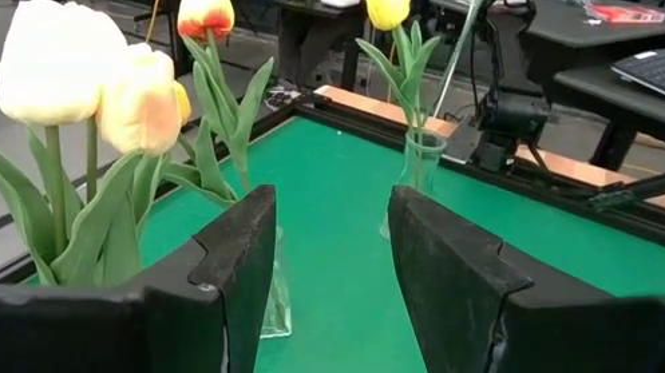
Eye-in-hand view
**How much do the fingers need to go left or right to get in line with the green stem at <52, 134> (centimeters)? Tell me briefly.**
Just about 10.0 centimetres to the left.

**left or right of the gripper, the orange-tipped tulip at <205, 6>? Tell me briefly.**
Confirmed: left.

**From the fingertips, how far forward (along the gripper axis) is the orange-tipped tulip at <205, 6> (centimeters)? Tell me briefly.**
23.7 centimetres from the fingertips.

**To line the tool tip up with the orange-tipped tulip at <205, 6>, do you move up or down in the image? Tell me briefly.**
Go up to aim at the orange-tipped tulip at <205, 6>.

